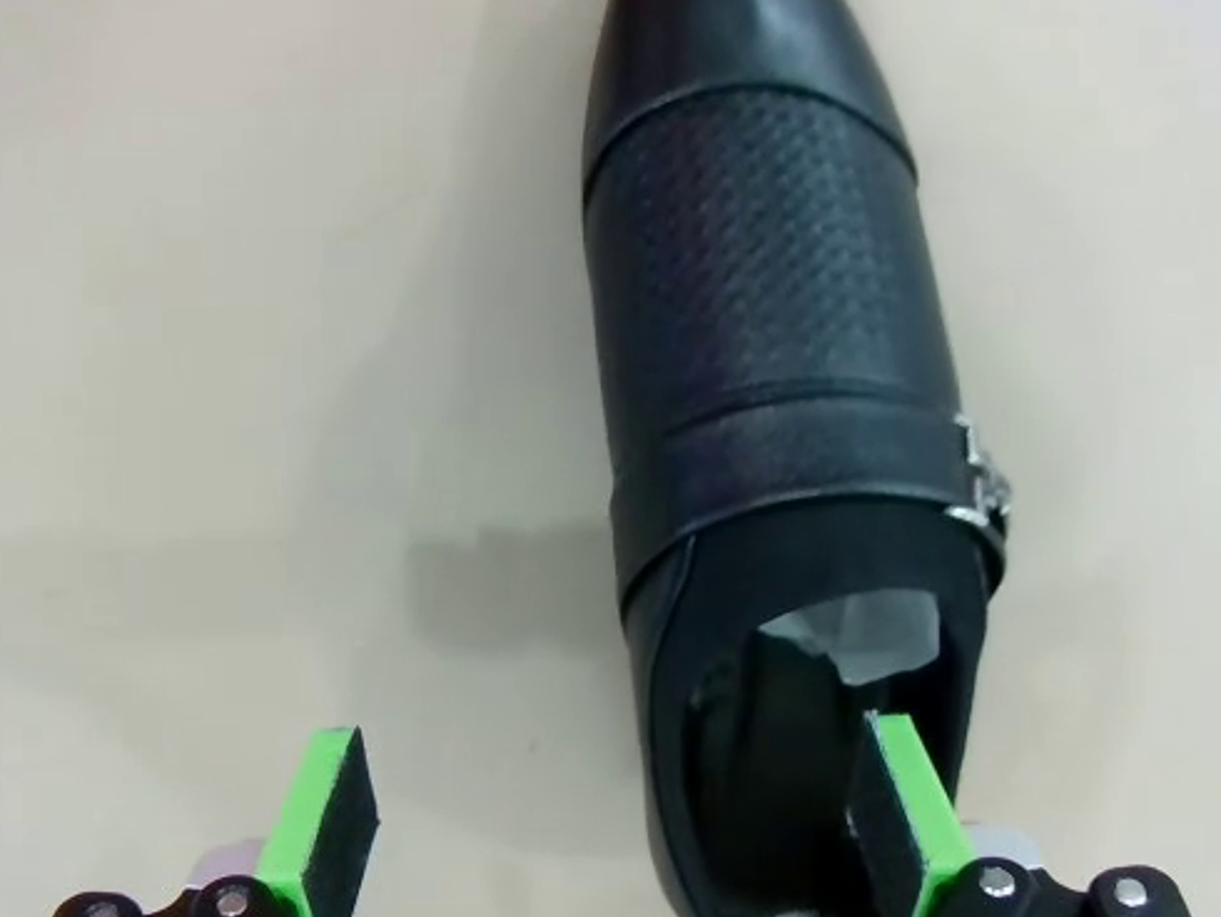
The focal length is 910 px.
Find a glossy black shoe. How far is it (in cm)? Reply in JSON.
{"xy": [808, 502], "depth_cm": 15.3}
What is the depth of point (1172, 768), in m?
0.266
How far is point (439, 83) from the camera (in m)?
0.224
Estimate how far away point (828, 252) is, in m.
0.174
